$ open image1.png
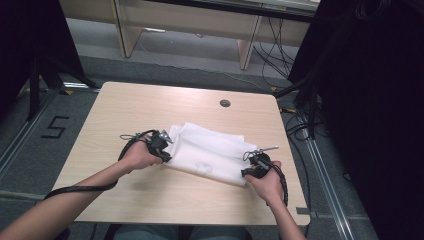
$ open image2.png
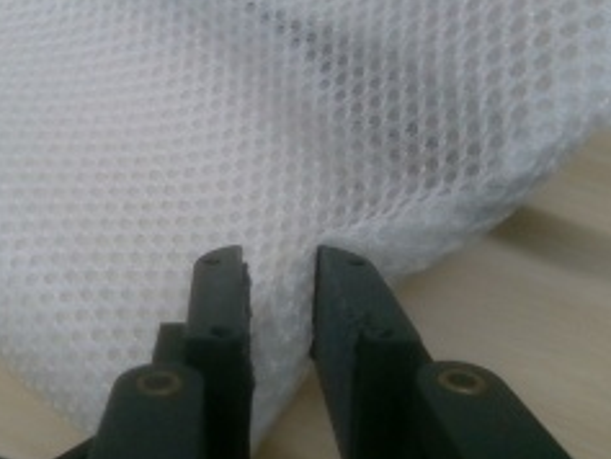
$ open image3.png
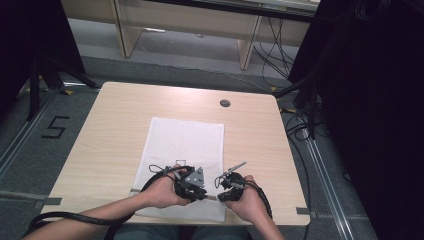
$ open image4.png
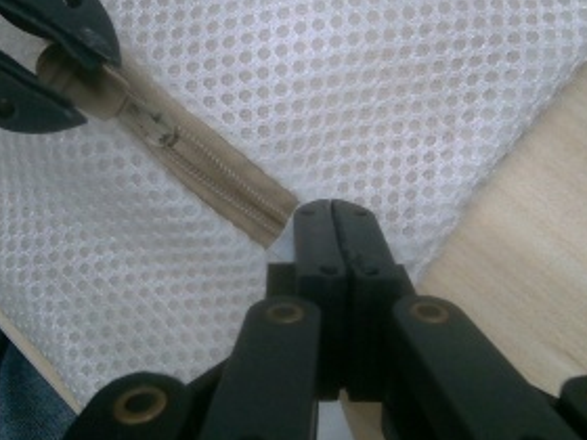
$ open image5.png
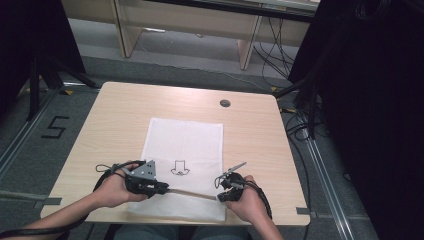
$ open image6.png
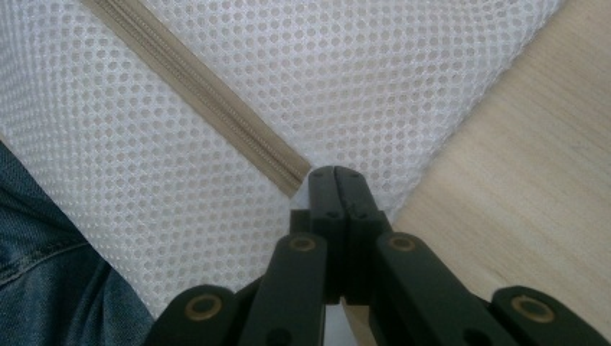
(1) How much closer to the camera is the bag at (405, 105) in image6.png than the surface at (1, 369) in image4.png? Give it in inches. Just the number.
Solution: 3.8
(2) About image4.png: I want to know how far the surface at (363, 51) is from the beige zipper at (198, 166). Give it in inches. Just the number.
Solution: 1.9
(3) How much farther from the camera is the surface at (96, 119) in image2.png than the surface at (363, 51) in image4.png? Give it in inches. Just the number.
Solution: 1.2
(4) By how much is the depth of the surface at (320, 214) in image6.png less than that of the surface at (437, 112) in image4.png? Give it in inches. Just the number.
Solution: 1.4
